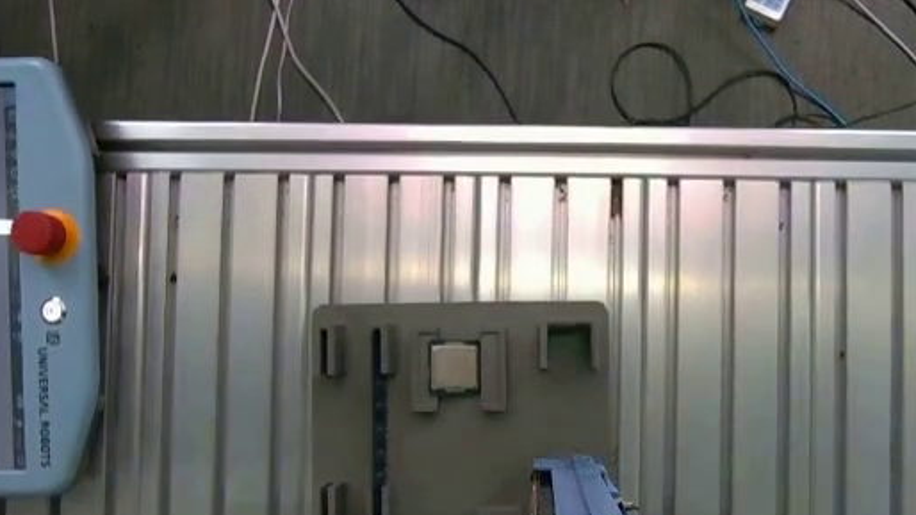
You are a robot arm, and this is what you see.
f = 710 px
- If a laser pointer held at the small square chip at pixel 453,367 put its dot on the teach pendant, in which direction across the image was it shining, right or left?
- left
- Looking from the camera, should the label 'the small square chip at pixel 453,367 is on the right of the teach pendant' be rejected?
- no
